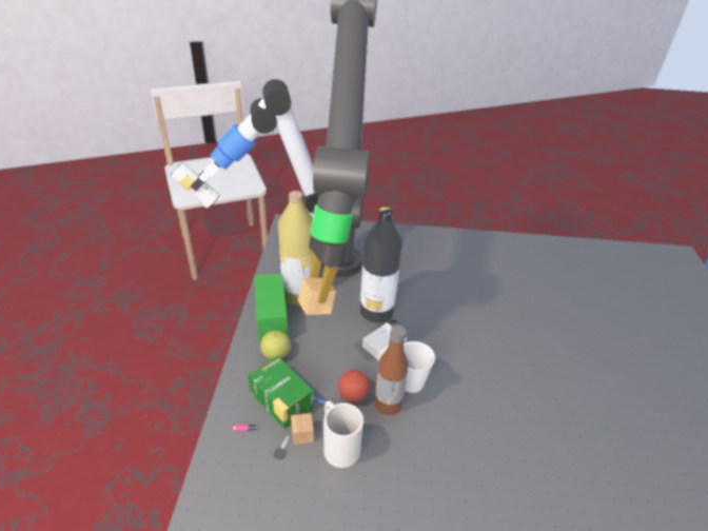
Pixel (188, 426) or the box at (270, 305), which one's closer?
the box at (270, 305)
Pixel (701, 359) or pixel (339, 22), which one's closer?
pixel (339, 22)
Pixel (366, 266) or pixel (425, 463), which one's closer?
pixel (425, 463)
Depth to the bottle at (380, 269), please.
4.0 ft
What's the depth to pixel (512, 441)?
3.6 ft
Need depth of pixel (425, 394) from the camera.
3.8 ft
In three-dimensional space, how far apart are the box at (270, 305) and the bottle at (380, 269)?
0.9 ft
